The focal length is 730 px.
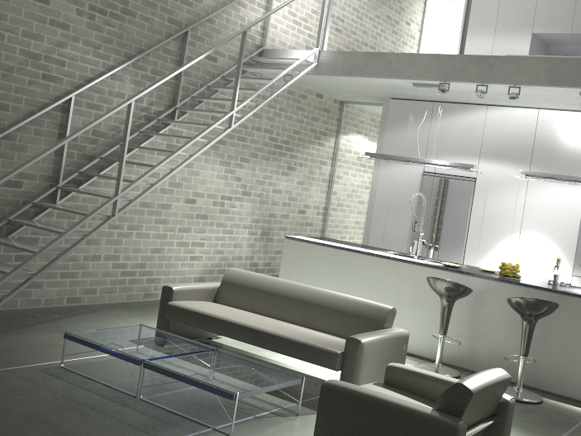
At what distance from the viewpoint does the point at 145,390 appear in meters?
5.27

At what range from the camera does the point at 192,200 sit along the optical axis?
8980 mm

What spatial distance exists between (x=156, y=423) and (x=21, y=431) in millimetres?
805

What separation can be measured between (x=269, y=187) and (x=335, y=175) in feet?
5.11

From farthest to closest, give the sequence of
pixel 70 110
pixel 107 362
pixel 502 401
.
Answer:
pixel 70 110, pixel 107 362, pixel 502 401

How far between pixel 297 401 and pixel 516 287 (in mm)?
2957

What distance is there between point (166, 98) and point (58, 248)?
82.6 inches

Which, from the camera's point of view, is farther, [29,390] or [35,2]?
[35,2]

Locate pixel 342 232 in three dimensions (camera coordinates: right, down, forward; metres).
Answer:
(0.80, 0.21, 11.27)

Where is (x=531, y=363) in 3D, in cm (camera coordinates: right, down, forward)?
(233, 140, 704)

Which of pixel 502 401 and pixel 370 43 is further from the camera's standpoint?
pixel 370 43

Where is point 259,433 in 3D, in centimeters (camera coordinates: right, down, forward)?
(-19, 137, 472)

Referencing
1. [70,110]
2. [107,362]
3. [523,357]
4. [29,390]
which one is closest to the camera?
[29,390]

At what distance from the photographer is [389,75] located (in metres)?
8.51

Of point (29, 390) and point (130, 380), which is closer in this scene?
point (29, 390)

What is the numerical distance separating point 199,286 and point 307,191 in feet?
14.4

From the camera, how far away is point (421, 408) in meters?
3.85

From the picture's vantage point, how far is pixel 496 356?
7.24 m

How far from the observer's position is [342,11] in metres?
11.0

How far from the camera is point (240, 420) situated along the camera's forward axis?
16.1 feet

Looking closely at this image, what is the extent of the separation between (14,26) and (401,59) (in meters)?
4.17

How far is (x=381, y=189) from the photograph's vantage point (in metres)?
10.2

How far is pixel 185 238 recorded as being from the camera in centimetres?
898
